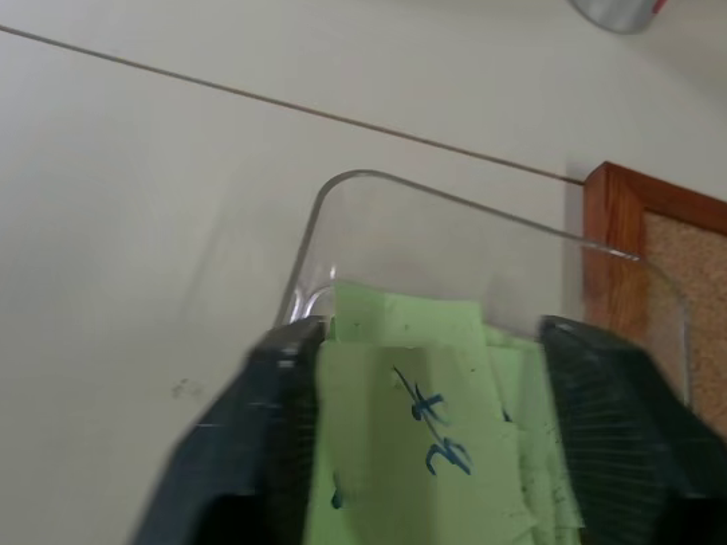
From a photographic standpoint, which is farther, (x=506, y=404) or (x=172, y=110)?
(x=172, y=110)

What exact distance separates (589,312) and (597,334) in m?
0.101

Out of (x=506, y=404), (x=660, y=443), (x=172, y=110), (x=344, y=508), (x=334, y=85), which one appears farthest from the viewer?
(x=334, y=85)

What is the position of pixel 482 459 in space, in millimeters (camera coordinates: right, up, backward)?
(28, -44, -121)

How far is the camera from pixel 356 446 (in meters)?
0.112

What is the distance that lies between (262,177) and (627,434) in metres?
0.148

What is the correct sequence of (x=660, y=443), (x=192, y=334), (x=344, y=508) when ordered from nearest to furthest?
(x=660, y=443) < (x=344, y=508) < (x=192, y=334)

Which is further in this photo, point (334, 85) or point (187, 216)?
point (334, 85)

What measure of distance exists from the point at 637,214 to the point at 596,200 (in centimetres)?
1.7

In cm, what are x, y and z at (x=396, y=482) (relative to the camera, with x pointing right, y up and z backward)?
(0.7, -4.5, -11.2)

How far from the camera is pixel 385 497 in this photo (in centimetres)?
10.9

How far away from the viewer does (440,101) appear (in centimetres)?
22.4

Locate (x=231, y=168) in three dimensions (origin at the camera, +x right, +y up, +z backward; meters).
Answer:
(-0.045, 0.036, -0.186)

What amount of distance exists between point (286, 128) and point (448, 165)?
6.3cm

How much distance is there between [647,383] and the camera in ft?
0.231

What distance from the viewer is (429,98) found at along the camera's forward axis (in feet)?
0.733

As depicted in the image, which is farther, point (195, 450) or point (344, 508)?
point (344, 508)

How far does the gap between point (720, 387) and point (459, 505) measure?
4.75 inches

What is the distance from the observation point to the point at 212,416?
6.9 cm

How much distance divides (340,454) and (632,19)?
0.909ft

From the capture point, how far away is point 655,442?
0.203 feet

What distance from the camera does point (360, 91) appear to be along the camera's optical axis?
8.54 inches

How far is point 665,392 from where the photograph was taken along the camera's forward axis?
0.229 ft
